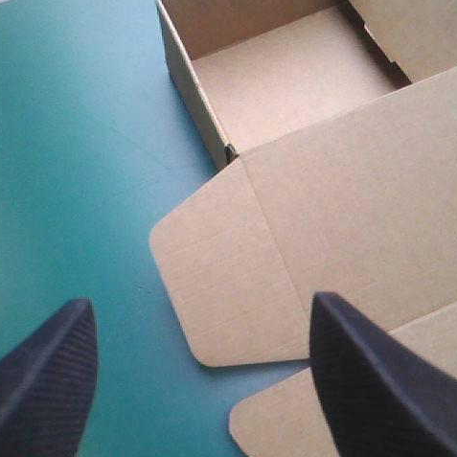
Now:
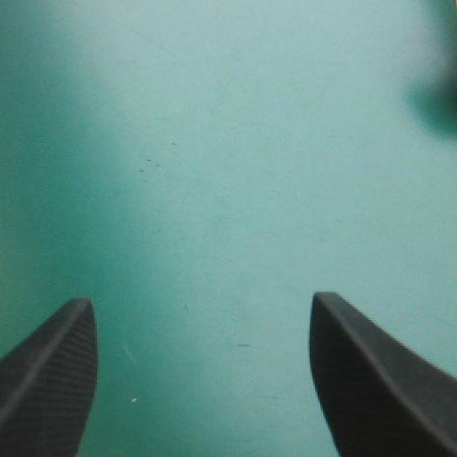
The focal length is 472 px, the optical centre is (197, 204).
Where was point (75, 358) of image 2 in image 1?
on the gripper
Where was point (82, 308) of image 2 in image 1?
on the gripper
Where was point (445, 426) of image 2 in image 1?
on the gripper
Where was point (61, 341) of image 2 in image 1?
on the gripper
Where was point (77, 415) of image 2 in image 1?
on the gripper
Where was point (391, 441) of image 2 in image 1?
on the gripper
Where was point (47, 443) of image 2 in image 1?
on the gripper
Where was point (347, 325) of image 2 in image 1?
on the gripper
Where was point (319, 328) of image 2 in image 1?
on the gripper
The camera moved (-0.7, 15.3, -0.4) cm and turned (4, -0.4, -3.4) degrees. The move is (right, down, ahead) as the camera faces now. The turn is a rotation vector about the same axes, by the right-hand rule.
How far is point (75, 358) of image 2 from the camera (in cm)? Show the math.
In image 1: it moves with the camera, so can't triangulate
Estimated depth: about 10.2 cm
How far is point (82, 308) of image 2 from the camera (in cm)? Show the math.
In image 1: it moves with the camera, so can't triangulate
Estimated depth: about 10.9 cm
